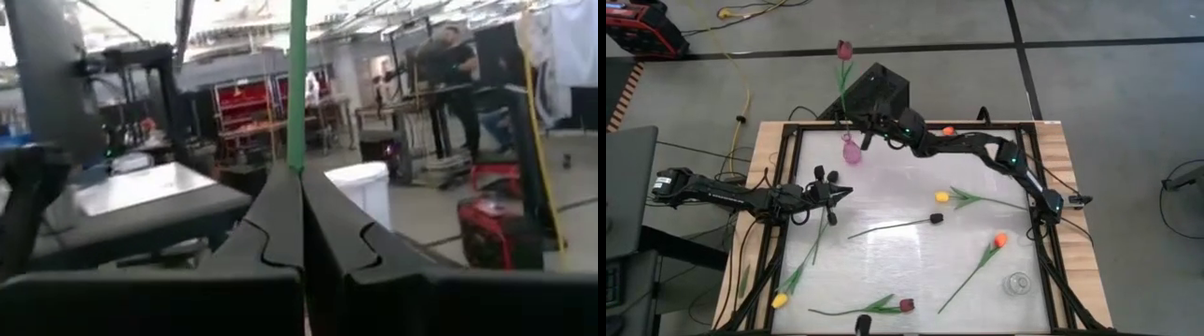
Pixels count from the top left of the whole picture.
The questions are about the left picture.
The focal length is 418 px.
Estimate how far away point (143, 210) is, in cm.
81.3
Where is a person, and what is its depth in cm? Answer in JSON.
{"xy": [447, 75], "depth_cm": 460.4}
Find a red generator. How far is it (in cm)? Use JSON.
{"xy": [499, 224], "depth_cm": 206.2}
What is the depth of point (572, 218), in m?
2.881
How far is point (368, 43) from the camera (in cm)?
522.0
